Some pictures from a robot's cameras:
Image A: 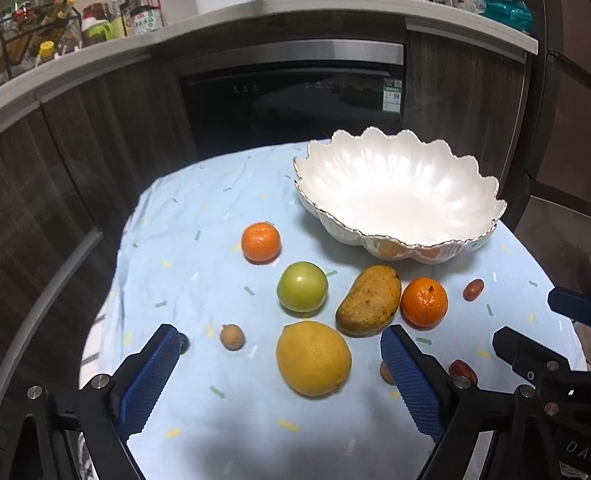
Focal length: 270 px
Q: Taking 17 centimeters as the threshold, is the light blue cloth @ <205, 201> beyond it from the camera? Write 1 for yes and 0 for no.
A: 1
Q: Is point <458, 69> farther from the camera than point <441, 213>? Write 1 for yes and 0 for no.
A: 1
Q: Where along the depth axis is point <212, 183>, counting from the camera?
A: 44.2 centimeters.
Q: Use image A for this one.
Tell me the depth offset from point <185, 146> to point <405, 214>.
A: -40.2 centimeters.
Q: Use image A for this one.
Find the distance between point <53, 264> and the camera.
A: 36.5 centimeters.
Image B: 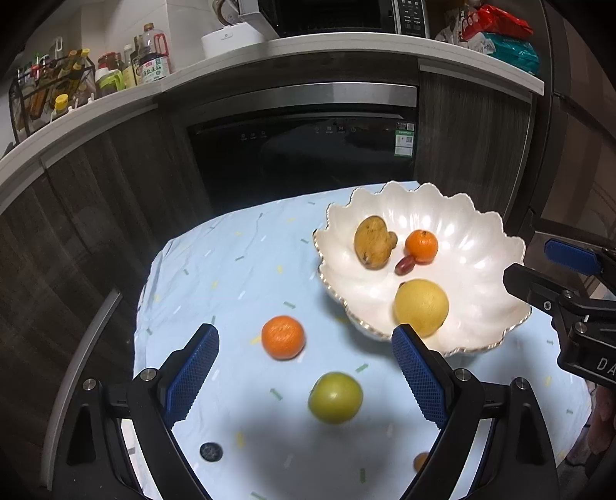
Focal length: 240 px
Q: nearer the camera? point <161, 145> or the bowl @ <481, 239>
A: The bowl @ <481, 239>.
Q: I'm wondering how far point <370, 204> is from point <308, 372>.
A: 25.2 centimeters.
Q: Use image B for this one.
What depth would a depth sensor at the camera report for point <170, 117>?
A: 49.0 centimeters.
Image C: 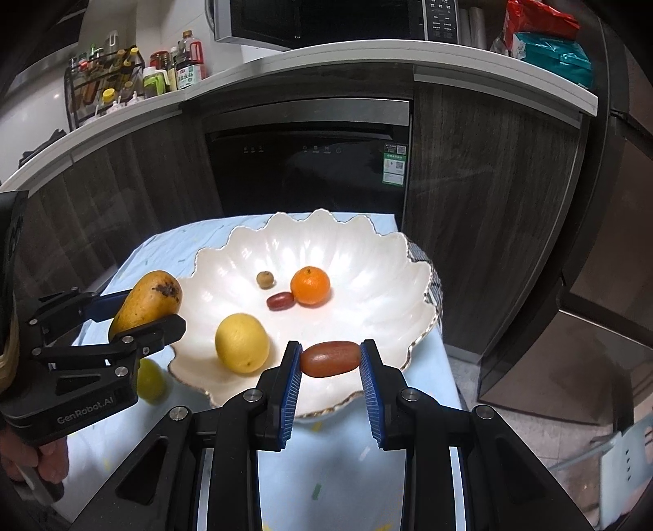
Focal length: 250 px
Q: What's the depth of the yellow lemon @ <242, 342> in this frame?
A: 20.7 centimeters.
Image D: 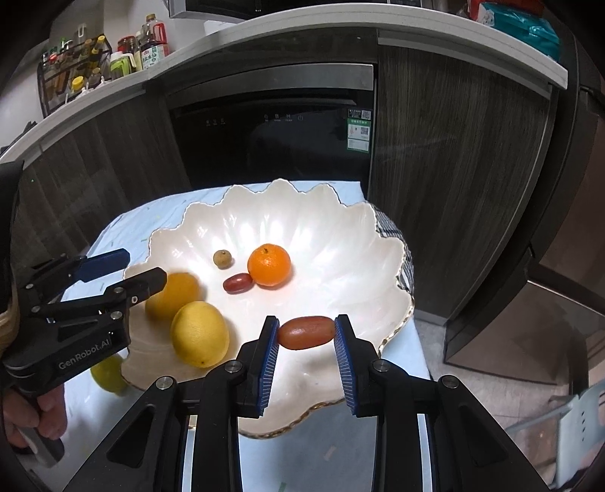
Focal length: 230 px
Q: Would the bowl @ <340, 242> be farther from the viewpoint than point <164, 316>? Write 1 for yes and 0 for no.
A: 1
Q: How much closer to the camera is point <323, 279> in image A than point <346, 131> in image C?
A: 19.8 centimeters.
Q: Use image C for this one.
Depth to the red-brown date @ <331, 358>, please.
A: 11.2 centimeters.
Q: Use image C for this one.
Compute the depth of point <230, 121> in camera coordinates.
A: 52.4 centimeters.
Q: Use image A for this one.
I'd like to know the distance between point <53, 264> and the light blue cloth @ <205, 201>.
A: 36.0 centimeters.
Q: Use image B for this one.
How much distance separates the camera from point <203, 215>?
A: 71.6 centimeters.
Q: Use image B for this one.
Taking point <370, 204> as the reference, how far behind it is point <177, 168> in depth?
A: 23.5 centimeters.
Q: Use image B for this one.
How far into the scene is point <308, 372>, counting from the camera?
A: 22.2 centimeters.
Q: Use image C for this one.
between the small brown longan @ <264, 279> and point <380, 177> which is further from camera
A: Point <380, 177>.
